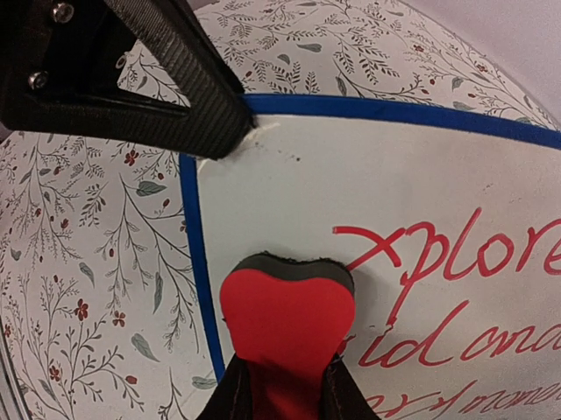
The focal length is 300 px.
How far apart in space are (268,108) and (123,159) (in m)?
0.270

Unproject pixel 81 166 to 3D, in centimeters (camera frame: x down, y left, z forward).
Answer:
(-4.9, 23.2, 29.0)

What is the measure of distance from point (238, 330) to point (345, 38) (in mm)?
373

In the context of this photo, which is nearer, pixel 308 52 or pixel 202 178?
pixel 202 178

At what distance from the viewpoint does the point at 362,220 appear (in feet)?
0.277

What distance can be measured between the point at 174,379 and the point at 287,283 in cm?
18.9

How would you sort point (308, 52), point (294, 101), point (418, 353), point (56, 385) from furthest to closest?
1. point (308, 52)
2. point (56, 385)
3. point (418, 353)
4. point (294, 101)

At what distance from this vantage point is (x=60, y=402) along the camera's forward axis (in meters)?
0.188

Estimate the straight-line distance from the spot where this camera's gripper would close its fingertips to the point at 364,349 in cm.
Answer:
3.4

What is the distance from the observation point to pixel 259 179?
0.085 m

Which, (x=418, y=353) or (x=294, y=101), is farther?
(x=418, y=353)

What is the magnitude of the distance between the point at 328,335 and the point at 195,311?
17.3cm

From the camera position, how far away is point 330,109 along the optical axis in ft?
0.245

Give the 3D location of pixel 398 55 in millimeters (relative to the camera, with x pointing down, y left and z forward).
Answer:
(-191, -145, 320)

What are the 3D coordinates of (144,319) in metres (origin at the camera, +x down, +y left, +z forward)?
(0.093, 0.115, 0.220)

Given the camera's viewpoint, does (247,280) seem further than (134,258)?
No

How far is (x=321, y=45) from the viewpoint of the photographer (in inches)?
13.15

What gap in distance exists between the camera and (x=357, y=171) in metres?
0.079

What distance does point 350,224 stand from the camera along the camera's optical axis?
0.086 meters

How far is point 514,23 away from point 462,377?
1.398 ft

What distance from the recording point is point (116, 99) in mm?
86

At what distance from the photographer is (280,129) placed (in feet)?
0.258

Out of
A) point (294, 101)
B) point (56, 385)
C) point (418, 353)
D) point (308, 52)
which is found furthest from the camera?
point (308, 52)

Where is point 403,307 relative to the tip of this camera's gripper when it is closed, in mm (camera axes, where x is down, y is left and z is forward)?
(-18, -41, 2)

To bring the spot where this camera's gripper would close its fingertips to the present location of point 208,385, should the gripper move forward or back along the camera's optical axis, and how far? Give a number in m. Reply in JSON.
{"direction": "forward", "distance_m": 0.104}

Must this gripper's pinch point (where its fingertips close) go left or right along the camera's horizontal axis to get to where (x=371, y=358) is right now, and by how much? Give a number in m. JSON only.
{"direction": "right", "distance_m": 0.035}

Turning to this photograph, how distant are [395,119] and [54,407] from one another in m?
0.349
